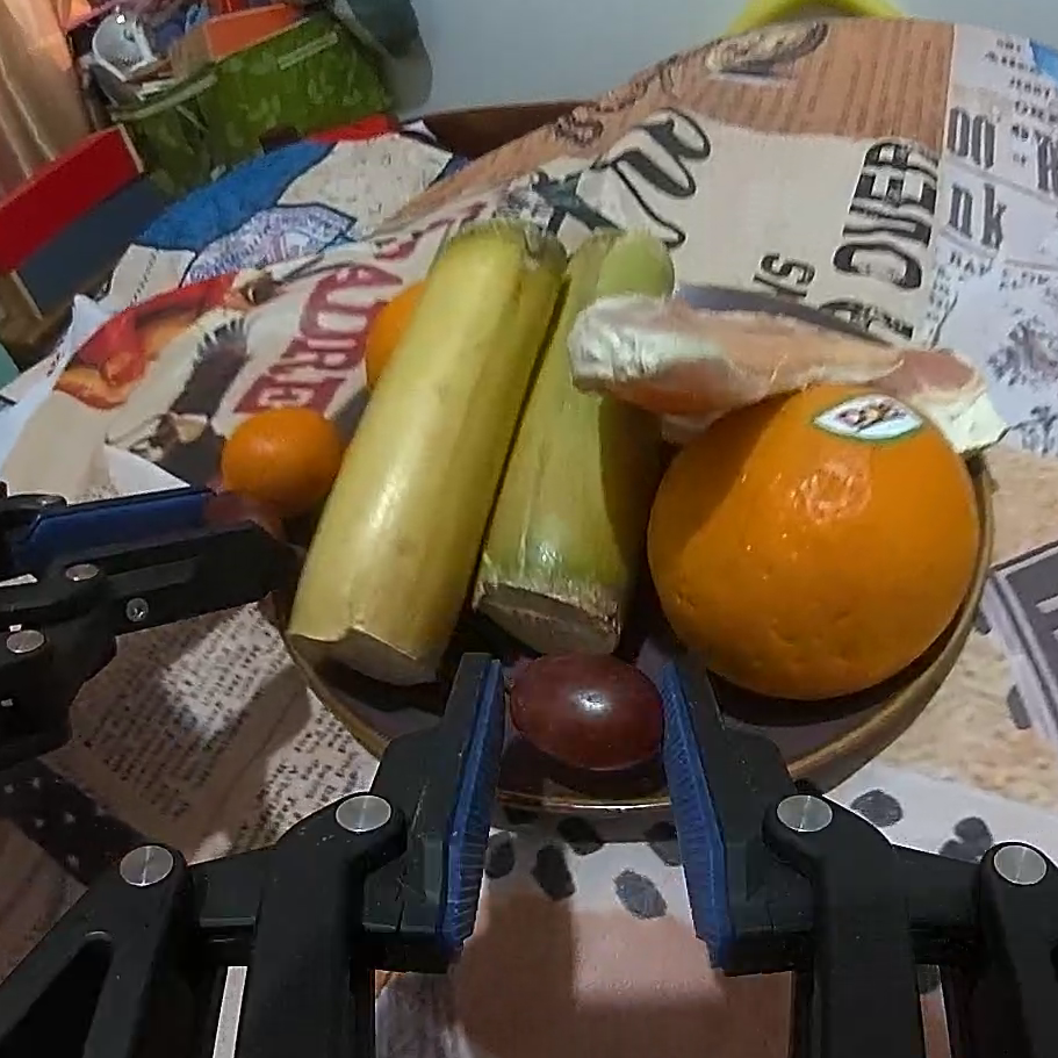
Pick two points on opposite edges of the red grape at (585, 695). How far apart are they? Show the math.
Real size ≈ 2.0 cm
Opposite edges: (585, 654), (585, 770)
Size in pixels = 770 − 654 = 116 px
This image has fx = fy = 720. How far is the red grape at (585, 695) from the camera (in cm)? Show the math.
Depth = focal length × real size ÷ size in pixels = 720 × 2.0 ÷ 116 = 12.4 cm
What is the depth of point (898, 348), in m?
0.19
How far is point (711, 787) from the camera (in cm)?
8.4
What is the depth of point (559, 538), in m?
0.14
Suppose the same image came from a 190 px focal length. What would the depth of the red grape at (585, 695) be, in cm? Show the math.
Depth = focal length × real size ÷ size in pixels = 190 × 2.0 ÷ 116 = 3.3 cm
